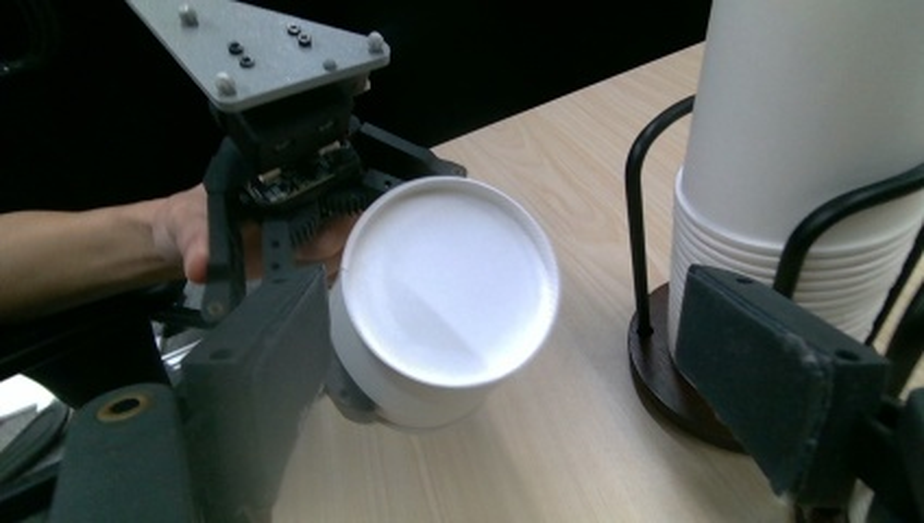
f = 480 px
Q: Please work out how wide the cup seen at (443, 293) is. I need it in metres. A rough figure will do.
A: 0.07
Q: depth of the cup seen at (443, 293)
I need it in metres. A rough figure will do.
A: 0.12
